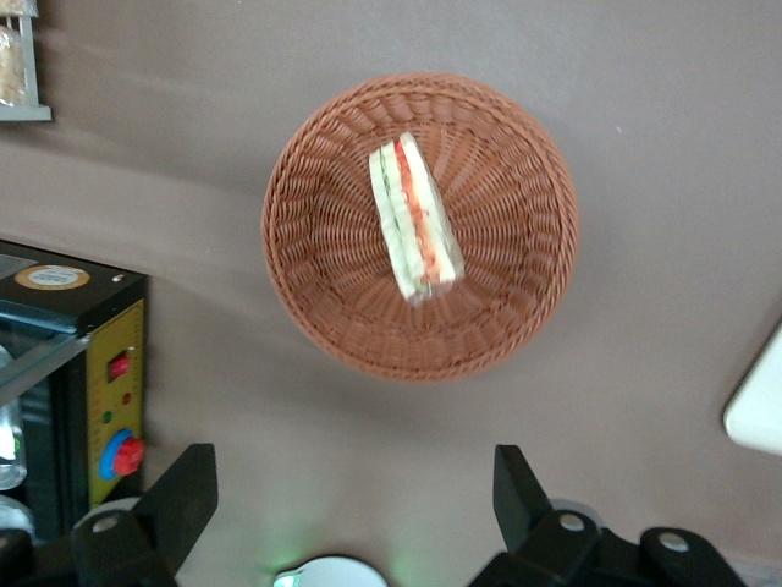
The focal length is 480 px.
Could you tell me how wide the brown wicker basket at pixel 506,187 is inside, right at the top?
Approximately 0.27m
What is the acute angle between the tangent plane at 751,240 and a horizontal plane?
Approximately 0 deg
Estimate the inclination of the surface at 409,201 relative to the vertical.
Approximately 49 deg
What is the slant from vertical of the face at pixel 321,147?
Approximately 30 deg
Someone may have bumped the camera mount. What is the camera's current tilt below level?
Approximately 69 deg
